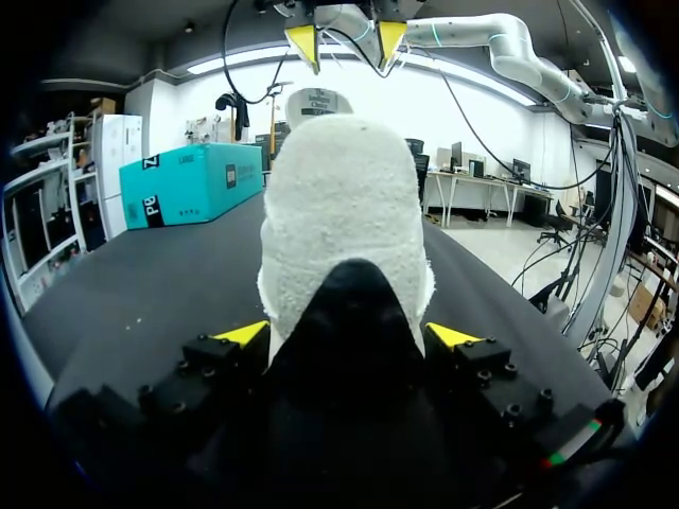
Of the two, point column 528, row 207 and point column 485, row 266, the one nearest the camera is point column 485, row 266.
The nearer to the camera, of point column 213, row 163 and point column 437, row 208, is point column 213, row 163.
The z-distance from the camera to point column 517, row 218 is 11.0 ft.
